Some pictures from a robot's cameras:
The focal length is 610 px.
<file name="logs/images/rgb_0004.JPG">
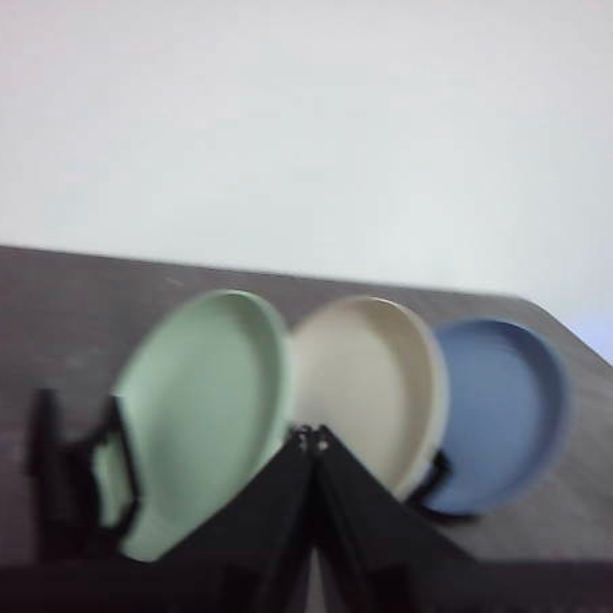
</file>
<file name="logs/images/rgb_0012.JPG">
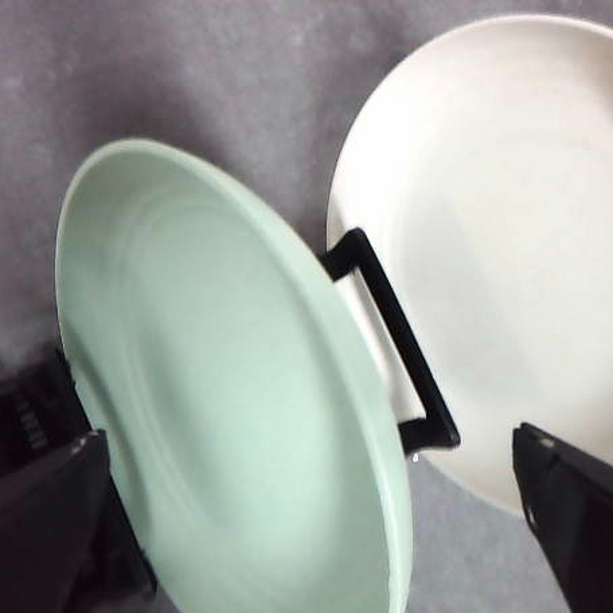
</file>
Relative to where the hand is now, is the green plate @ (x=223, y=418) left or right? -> Left
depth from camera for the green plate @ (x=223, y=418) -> 24.6 cm
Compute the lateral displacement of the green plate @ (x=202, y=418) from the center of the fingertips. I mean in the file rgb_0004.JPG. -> 8.4 cm left
